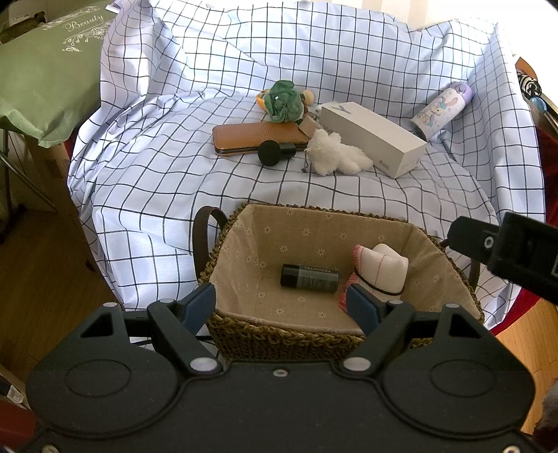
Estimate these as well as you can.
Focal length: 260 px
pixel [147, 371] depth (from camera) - 2.0 inches
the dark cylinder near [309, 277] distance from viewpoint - 11.5 inches
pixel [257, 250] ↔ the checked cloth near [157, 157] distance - 8.3 inches
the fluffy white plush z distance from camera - 13.1 inches
